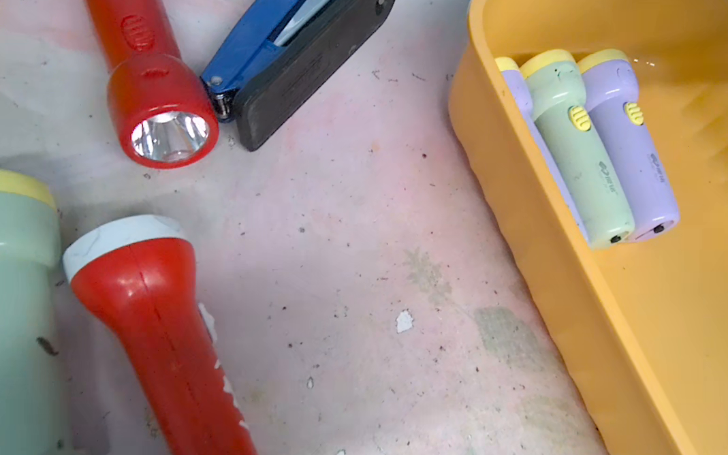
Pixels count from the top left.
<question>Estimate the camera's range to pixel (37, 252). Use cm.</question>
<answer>It's roughly 19.8 cm from the lens.</answer>
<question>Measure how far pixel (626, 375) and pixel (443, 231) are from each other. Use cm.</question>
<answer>Somewhere around 12.5 cm.</answer>
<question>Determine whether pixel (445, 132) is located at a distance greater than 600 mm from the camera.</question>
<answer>No</answer>
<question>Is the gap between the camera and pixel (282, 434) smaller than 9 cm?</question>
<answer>No</answer>
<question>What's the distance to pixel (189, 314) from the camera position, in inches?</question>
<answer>About 7.7 in from the camera.</answer>
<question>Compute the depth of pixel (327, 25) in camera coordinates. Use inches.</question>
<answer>The camera is 10.8 in from pixel (327, 25).</answer>
